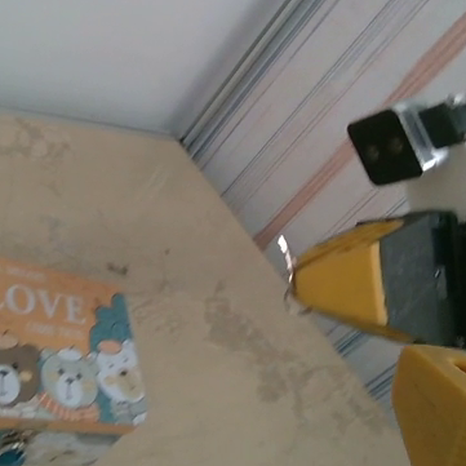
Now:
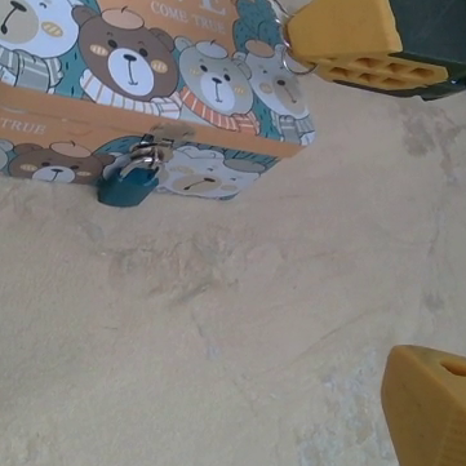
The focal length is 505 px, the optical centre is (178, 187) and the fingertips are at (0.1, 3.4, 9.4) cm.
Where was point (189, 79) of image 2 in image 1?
[47, 383]
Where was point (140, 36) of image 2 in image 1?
[14, 353]
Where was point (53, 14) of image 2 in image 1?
out of view
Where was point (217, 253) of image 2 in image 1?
out of view
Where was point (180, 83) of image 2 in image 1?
[39, 387]
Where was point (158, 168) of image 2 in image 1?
[23, 450]
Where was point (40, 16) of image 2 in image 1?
out of view
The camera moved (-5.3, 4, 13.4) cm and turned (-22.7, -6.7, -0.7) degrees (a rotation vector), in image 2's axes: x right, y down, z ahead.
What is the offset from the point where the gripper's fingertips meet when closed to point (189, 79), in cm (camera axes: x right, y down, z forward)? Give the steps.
Same point in image 1: (47, 383)
Lens distortion: small
Without the rotation = (47, 383) rotated by (22.7, 6.7, 0.7) degrees = (115, 171)
Parallax in y = 171 - 79 = 92 px
Pixels from centre = 171 - 187 = -16 px
Depth = (focal length × move down - pixels from centre × move ahead) / parallax = (505 × 4 - (-16) × 13.4) / 92 = (2020 - (-214.4)) / 92 = 2234.4 / 92 = 24.3 cm
Right of the camera = (x - centre x) × depth / focal length = (189 - 178) × 24.3 / 505 = 0.5 cm
Down from the camera = (y - centre y) × depth / focal length = (79 - 187) × 24.3 / 505 = -5.2 cm
Offset = (right, down, depth) - fingertips = (0.5, -5.2, 24.3) - (0.1, 3.4, 9.4) = (0.4, -8.6, 14.9) cm
Between the fingers? no
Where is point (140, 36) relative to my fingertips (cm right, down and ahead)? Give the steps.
Same point in image 1: (14, 353)
Lens distortion: small
Without the rotation = (14, 353) rotated by (22.7, 6.7, 0.7) degrees = (83, 144)
Parallax in y = 144 - 36 = 108 px
Pixels from centre = 144 - 187 = -43 px
Depth = (focal length × move down - pixels from centre × move ahead) / parallax = (505 × 4 - (-43) × 13.4) / 108 = (2020 - (-576.2)) / 108 = 2596.2 / 108 = 24.0 cm
Right of the camera = (x - centre x) × depth / focal length = (140 - 178) × 24.0 / 505 = -1.8 cm
Down from the camera = (y - centre y) × depth / focal length = (36 - 187) × 24.0 / 505 = -7.2 cm
Offset = (right, down, depth) - fingertips = (-1.8, -7.2, 24.0) - (0.1, 3.4, 9.4) = (-1.9, -10.6, 14.6) cm
Between the fingers? no
